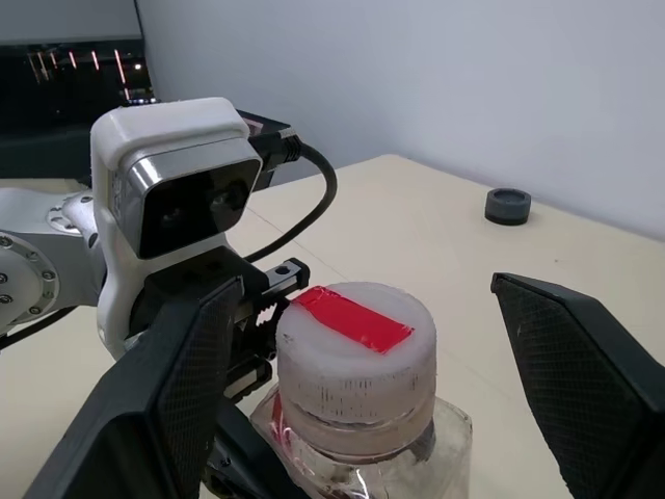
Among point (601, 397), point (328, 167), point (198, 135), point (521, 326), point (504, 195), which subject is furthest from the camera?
point (504, 195)

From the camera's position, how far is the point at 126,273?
0.16m

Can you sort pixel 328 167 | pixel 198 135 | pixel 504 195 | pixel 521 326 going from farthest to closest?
pixel 504 195, pixel 328 167, pixel 198 135, pixel 521 326

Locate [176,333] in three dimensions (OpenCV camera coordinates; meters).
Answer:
(-0.026, 0.014, 0.070)

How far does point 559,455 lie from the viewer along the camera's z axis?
75 millimetres

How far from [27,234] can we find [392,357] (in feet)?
0.65

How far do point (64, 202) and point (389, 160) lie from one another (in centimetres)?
73.5

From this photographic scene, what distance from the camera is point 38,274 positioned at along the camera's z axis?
0.695 ft

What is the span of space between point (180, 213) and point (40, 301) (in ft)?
0.46

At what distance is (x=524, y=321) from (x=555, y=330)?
0.01m

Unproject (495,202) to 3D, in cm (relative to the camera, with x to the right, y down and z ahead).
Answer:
(25.7, -7.3, 62.9)

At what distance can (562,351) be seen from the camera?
74 mm

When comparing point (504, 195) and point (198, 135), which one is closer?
point (198, 135)

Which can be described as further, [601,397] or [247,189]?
[247,189]

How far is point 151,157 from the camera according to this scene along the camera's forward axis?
122 mm

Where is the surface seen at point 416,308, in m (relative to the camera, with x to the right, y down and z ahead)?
(0.024, 0.016, 0.114)

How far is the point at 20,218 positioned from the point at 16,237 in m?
0.01

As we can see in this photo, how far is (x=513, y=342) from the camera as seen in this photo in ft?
0.31

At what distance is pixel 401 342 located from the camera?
0.329 feet

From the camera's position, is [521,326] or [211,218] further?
[211,218]

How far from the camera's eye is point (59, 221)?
21.6 centimetres

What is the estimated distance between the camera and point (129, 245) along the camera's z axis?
0.500ft
